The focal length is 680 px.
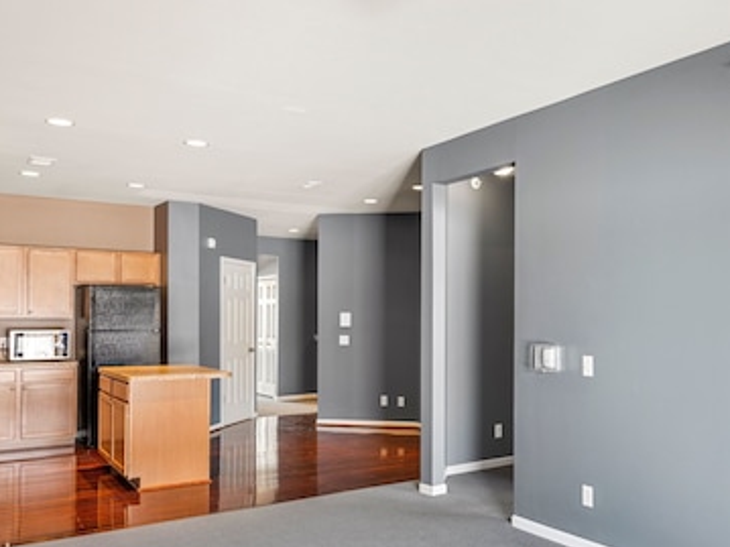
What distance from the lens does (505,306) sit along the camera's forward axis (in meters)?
5.91

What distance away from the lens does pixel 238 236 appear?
8.80 metres

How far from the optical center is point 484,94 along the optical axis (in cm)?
395

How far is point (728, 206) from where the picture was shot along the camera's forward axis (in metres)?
3.07

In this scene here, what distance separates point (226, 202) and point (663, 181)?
5471 millimetres

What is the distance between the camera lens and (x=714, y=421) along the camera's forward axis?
303 cm

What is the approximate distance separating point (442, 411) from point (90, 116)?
10.2 ft

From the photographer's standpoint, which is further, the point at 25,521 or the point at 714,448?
the point at 25,521

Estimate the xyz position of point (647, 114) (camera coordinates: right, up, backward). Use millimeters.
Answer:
(1488, 828, -3492)

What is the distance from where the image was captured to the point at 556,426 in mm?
3912

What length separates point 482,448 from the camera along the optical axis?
19.1 feet

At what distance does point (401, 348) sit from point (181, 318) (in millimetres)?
2581

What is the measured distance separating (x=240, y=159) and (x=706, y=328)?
3930mm

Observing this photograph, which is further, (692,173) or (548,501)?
(548,501)

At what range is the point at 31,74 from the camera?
3916 mm

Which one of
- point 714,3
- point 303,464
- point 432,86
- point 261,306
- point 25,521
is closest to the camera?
point 714,3

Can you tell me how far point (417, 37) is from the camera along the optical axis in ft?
10.5

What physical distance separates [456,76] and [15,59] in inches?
88.1

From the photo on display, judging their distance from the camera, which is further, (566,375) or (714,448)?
(566,375)

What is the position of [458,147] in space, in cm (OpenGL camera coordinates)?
(69, 89, -490)

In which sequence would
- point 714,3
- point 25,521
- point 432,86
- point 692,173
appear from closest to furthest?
point 714,3 < point 692,173 < point 432,86 < point 25,521

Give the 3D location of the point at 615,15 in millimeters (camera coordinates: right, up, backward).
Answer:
(1075, 1096, -2893)

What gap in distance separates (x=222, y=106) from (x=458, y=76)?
5.00 ft
